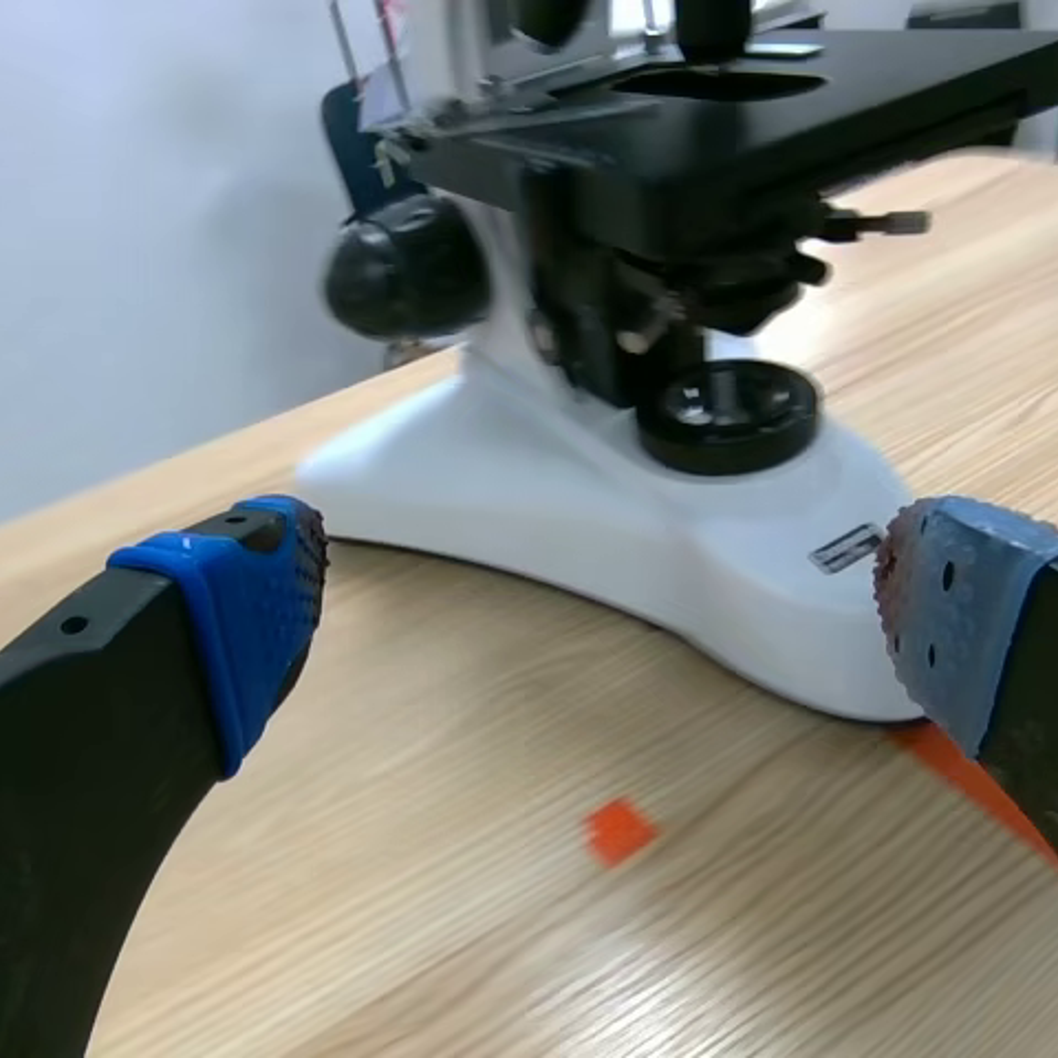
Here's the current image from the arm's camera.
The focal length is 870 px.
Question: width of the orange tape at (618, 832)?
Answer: 1.9 centimetres.

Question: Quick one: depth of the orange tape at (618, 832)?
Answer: 27.0 centimetres.

